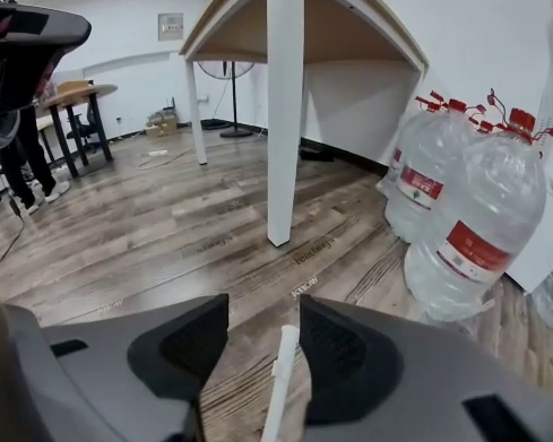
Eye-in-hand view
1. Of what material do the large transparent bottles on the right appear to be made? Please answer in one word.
Plastic
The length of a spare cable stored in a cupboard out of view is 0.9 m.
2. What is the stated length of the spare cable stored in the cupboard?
The stated length of the spare cable is 0.9 m.
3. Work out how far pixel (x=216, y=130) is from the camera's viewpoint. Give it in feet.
7.6
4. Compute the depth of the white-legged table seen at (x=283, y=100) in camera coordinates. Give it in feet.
0.9
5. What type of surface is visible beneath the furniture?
A wood-patterned floor
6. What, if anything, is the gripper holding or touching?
A slender white object is positioned between the gripper's jaws, though it is not clear whether they are touching it.
